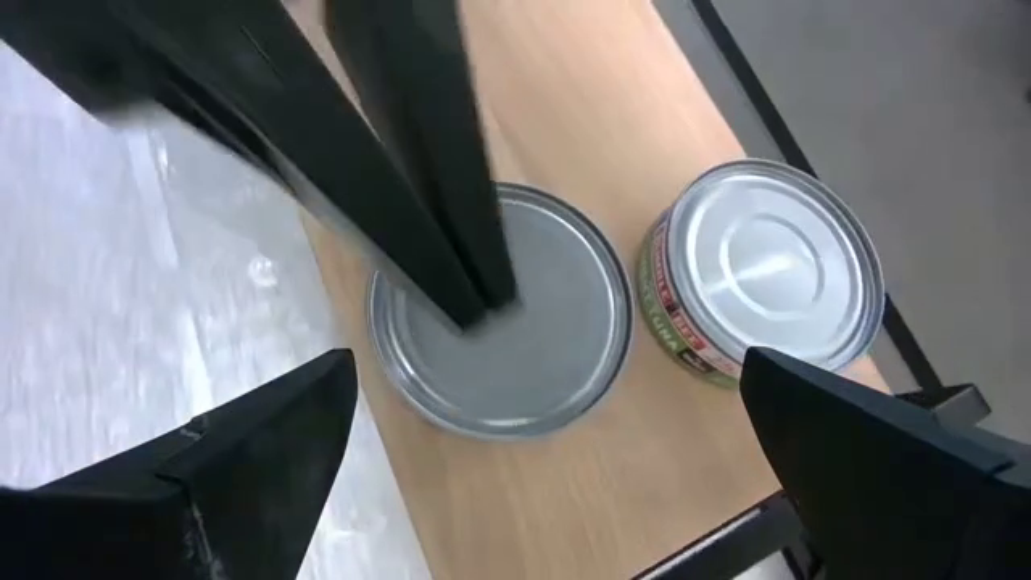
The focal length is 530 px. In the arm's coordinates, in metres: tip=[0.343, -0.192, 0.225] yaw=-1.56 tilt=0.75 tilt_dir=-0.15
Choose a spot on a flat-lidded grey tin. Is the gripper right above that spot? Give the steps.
Flat-lidded grey tin: pixel (500, 381)
Going straight down, the gripper lands at: (510, 431)
Gap right in the picture ≈ -0.009 m
Gap up in the picture ≈ 0.010 m
Picture right, in the arm's axes = (cos(yaw), sin(yaw)) = (cos(-1.56), sin(-1.56)) = (0.011, -1.000)
Picture up, in the arm's axes = (-sin(yaw), cos(yaw)) = (1.000, 0.011)
Move = gap right * picture right + gap up * picture up = -0.009 * (0.011, -1.000) + 0.010 * (1.000, 0.011) = (0.010, 0.009) m
Target = tip + move = (0.343, -0.192) + (0.010, 0.009) = (0.353, -0.183) m
Distance to move = sqrt(0.010^2 + 0.009^2) = 0.013 m
Lined up (within 0.02 m)? 0.013 < 0.02, so yes
